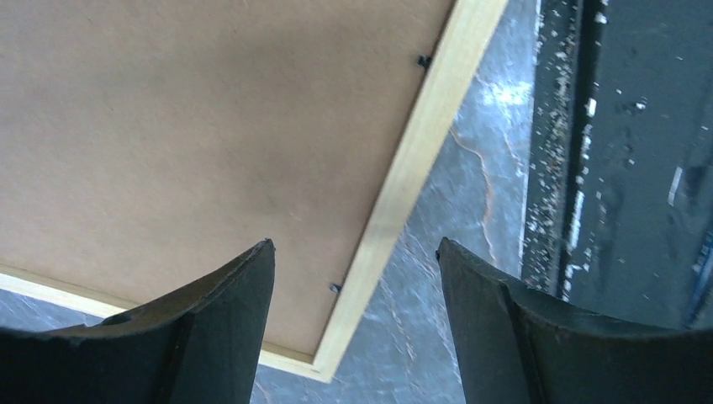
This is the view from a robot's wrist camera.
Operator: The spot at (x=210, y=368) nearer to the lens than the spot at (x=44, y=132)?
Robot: yes
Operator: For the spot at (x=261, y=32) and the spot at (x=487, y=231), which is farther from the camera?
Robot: the spot at (x=487, y=231)
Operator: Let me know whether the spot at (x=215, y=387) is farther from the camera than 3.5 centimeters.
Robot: yes
